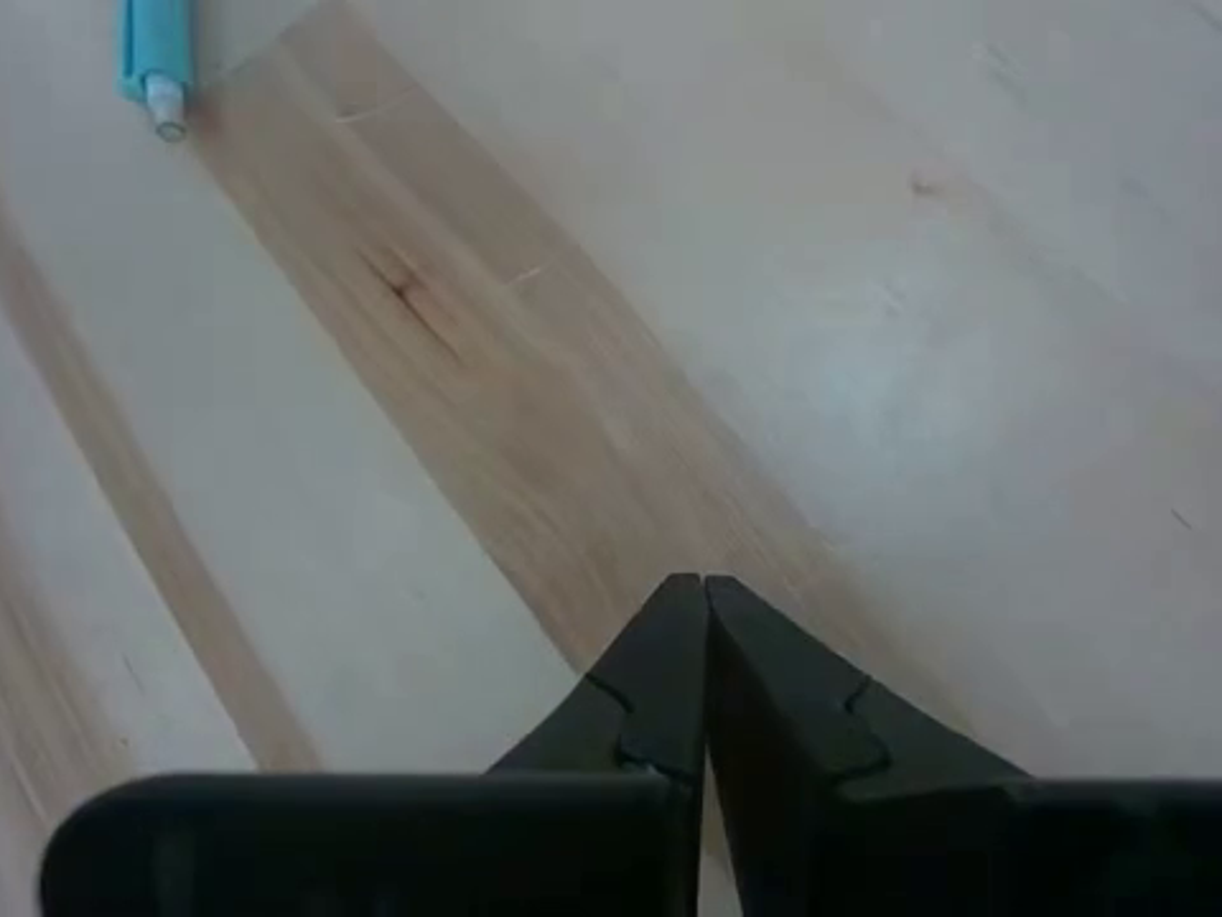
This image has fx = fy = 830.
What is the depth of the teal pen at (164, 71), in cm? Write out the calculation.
Actual size ≈ 1.3 cm
Edge pixels: (120, 71), (192, 71)
Size in the image = 192 − 120 = 72 px
Depth = focal length × actual size / size in the image = 830 × 1.3 / 72 = 15.0 cm
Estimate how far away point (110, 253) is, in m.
0.143
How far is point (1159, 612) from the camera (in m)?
0.104
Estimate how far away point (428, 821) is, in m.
0.035
